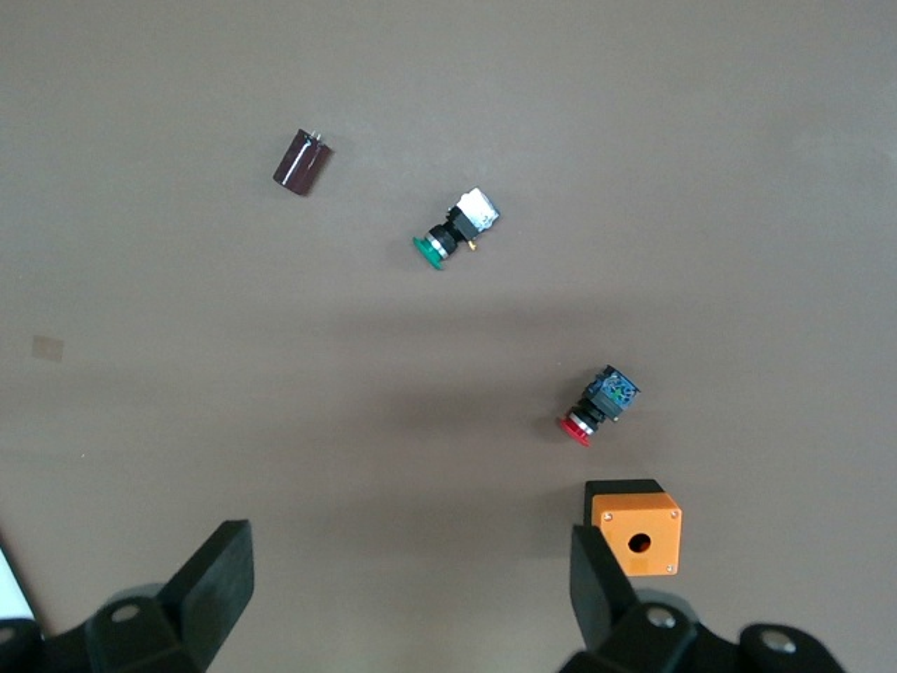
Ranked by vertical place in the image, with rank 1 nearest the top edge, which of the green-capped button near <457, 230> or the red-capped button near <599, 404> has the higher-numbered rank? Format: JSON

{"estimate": "the red-capped button"}

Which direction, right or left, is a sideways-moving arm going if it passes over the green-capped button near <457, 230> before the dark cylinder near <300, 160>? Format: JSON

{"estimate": "left"}

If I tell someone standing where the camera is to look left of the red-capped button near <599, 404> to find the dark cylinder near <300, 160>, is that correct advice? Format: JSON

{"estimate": "yes"}

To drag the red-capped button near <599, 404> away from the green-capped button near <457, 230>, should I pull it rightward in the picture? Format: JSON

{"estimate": "yes"}

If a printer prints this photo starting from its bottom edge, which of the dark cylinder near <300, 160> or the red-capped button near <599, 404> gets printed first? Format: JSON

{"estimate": "the red-capped button"}

